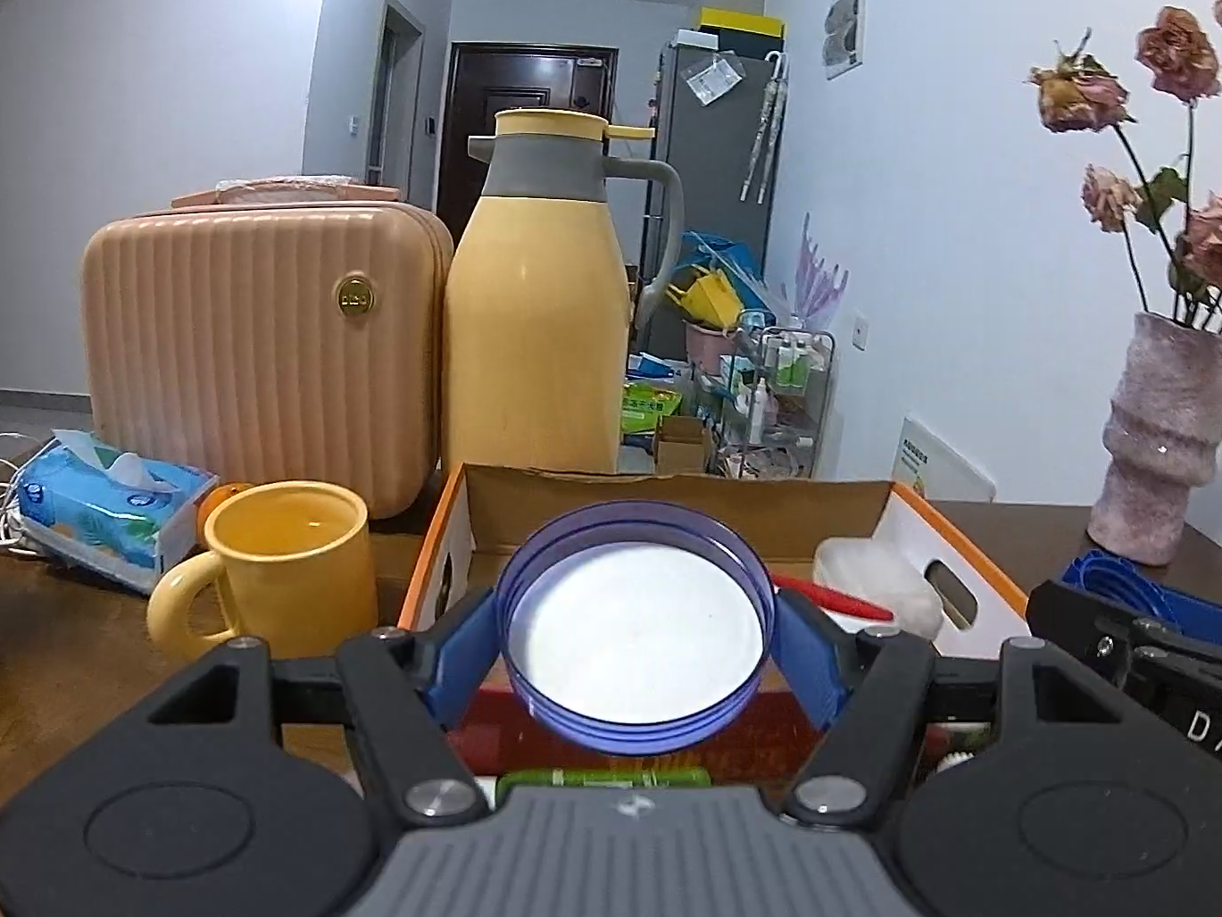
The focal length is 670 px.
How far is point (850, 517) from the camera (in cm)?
49.1
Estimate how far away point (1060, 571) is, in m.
0.508
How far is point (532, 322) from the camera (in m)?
0.436
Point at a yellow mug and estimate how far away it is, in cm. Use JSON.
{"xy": [289, 571], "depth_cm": 29.4}
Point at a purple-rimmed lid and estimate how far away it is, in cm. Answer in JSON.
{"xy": [635, 627], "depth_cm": 15.2}
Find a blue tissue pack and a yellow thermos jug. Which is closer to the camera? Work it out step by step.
Blue tissue pack: at (111, 509), depth ≈ 32.4 cm
Yellow thermos jug: at (539, 312), depth ≈ 43.5 cm
Depths: 32.4 < 43.5
Closer to the camera: blue tissue pack
